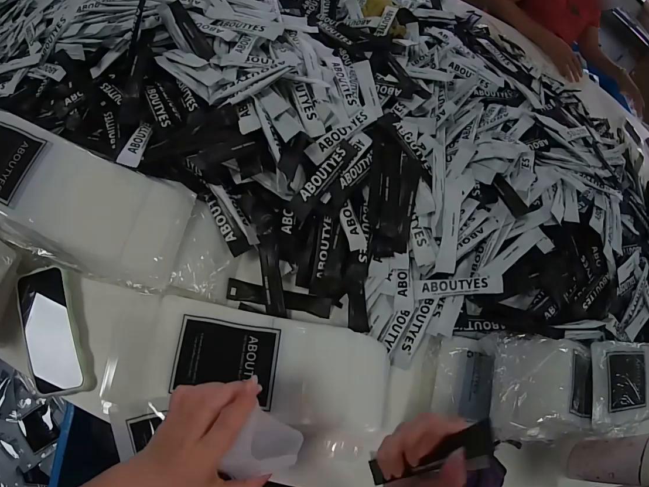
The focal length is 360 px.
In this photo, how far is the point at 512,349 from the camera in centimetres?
37.8

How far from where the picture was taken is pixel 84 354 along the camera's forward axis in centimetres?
32.5

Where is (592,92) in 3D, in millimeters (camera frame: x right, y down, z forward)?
(852, -460, 816)

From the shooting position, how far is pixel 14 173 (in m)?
0.269

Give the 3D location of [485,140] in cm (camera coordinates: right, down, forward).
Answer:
(23.2, -14.4, 46.0)

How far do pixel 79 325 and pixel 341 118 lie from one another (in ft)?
1.318

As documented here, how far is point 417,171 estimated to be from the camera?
44.1 cm

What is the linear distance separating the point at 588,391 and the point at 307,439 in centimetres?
38.1

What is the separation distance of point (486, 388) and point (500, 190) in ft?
0.834

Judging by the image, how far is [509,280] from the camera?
16.05 inches

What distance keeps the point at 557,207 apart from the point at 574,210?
0.103 feet

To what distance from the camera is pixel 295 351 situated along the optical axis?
0.352m

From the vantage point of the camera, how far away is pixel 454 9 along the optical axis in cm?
71.1

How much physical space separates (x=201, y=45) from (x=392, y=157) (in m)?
0.301

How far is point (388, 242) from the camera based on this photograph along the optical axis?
0.425m

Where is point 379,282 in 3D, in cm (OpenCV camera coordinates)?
(6.6, 4.7, 42.8)

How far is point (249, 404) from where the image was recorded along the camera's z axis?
0.230 meters
